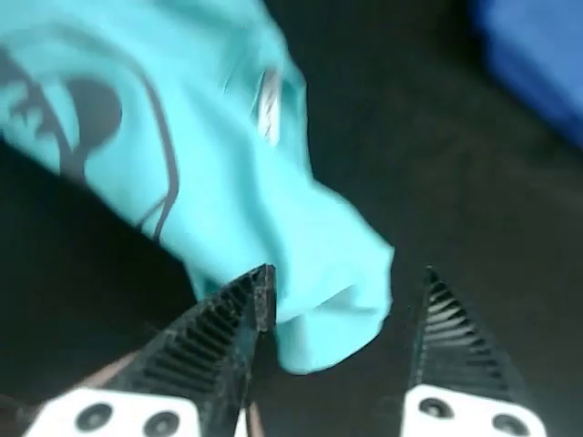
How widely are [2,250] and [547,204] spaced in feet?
0.970

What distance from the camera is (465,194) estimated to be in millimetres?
233

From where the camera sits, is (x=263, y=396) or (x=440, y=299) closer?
(x=440, y=299)

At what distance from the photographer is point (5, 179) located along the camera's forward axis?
0.199 meters

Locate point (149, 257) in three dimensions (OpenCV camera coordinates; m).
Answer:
(-0.080, 0.020, 0.215)

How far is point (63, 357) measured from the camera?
0.216 m

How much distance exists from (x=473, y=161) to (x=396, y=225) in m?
0.055

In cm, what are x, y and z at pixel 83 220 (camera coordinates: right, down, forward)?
(-11.0, 0.1, 20.7)

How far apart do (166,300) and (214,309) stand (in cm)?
12.3

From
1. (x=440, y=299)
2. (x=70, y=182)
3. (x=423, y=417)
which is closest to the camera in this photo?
(x=423, y=417)

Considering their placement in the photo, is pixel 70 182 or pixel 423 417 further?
pixel 70 182

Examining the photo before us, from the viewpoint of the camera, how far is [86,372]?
0.719 ft

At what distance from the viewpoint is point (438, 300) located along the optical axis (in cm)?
11.0

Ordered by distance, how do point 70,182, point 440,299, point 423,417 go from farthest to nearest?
point 70,182 → point 440,299 → point 423,417

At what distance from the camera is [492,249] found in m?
0.241

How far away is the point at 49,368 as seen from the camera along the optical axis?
21.6 cm

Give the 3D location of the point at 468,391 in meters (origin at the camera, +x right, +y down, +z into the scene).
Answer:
(0.033, 0.034, 0.081)

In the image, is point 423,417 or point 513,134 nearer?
point 423,417

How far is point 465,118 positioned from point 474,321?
15.4cm

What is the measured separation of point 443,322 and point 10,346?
22.0 cm

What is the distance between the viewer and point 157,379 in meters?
0.085

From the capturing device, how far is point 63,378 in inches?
8.57
